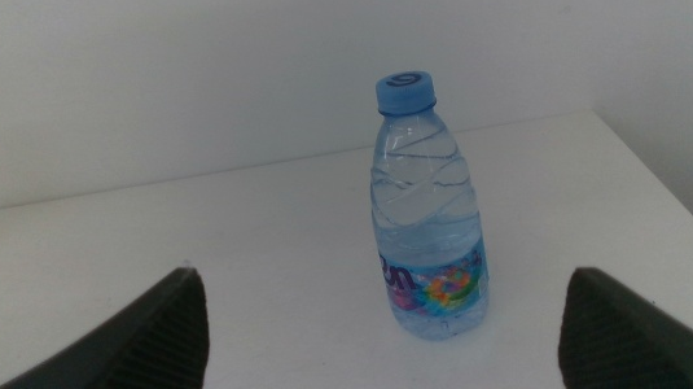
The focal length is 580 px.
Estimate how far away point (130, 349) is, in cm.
8.4
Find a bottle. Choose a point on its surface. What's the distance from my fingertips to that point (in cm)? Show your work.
Where the fingertips would meet: at (386, 310), depth ≈ 11.9 cm
Bottle: at (424, 206), depth ≈ 33.2 cm
Forward = object depth - fingertip depth = 33.2 - 11.9 = 21.3 cm
Right of the fingertips ≈ 3.3 cm
Down from the fingertips ≈ -0.2 cm
Straight-line distance = sqrt(forward^2 + right^2 + down^2) = sqrt(21.3^2 + 3.3^2 + (-0.2)^2) = 21.6 cm
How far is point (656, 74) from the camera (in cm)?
61.8
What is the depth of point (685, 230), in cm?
42.4
